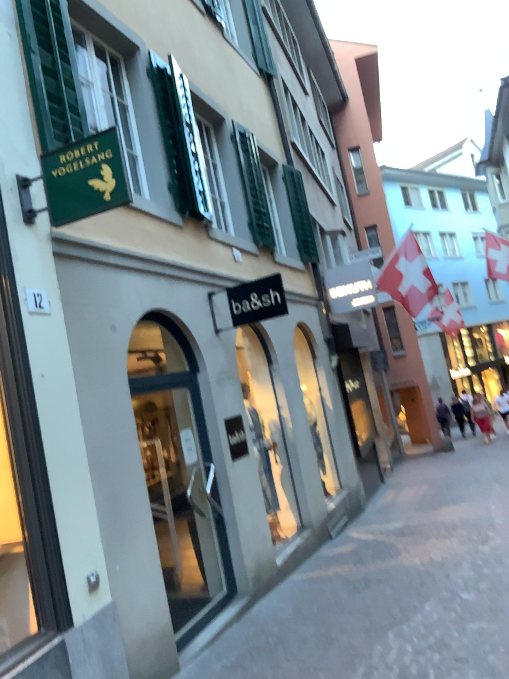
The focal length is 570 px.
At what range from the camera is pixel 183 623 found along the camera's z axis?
4.39 meters

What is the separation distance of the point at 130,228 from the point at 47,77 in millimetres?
1260

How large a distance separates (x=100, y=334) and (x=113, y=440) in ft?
2.42

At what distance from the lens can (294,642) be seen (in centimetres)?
398

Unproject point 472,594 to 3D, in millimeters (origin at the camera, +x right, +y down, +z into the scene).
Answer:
(1630, 1952, 4262)

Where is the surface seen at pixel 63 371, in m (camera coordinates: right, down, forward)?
(-1.15, 0.24, 3.48)

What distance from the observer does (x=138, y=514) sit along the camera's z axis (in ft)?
12.9

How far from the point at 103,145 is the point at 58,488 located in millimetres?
1999

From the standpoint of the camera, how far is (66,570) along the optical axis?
314 cm

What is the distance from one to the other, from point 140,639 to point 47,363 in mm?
1852

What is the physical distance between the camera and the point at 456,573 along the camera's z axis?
4.73 meters

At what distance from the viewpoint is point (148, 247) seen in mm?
4715

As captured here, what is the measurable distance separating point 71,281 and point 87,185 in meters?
0.71

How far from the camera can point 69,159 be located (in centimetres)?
342

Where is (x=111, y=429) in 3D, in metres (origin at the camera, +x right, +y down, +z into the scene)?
(-0.95, 0.65, 3.84)

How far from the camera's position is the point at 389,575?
4.95 metres

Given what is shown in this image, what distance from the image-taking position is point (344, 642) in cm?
383
